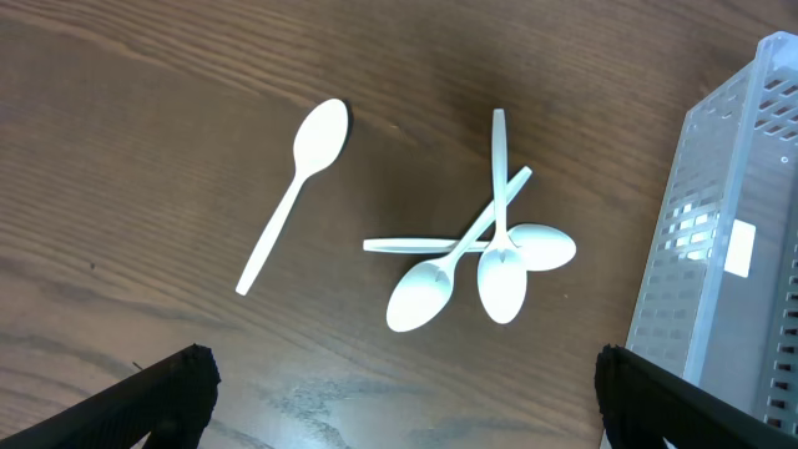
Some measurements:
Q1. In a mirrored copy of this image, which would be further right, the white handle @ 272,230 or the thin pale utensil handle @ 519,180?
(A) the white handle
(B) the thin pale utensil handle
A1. A

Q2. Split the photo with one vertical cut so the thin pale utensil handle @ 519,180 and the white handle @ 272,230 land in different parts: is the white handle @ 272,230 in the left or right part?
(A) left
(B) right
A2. A

